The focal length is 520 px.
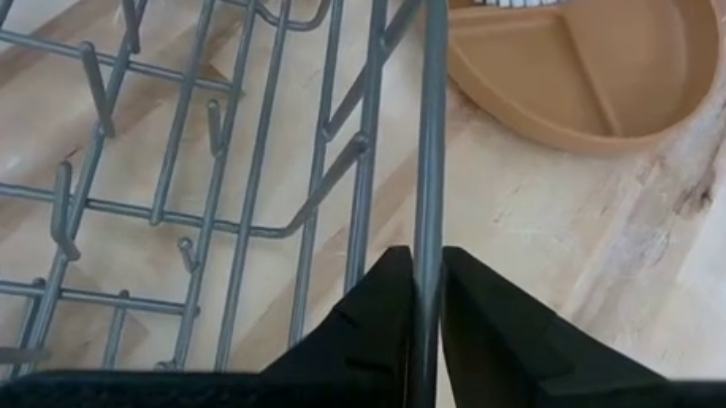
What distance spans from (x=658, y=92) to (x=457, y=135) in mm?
132

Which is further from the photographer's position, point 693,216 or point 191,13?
point 693,216

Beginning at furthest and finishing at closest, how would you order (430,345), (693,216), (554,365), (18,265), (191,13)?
(693,216) > (191,13) > (18,265) > (430,345) > (554,365)

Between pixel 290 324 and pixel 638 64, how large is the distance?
0.828 feet

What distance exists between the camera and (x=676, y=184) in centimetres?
28.2

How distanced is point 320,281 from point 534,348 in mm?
161

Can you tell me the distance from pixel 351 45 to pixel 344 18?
0.051ft

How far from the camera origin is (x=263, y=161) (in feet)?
0.750

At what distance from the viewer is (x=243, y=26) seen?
0.235 meters

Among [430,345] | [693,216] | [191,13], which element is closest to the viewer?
[430,345]

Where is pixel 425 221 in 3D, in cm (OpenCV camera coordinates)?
(1.1, 0.3, 9.3)

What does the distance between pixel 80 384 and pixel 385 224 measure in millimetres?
200

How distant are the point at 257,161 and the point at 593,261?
16.9 centimetres

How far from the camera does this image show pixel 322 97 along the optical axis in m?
0.230

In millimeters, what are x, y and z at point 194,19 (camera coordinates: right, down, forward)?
(-81, -88, 241)

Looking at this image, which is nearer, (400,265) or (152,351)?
(400,265)

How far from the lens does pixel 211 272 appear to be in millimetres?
210

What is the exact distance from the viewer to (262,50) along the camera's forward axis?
0.245 m

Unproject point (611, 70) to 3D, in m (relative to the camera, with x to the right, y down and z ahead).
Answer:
(0.145, -0.078, 0.295)

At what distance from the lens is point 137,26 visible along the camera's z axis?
0.219 m

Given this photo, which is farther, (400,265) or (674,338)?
(674,338)

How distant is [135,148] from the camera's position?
0.711 feet

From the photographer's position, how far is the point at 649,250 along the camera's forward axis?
0.264 metres
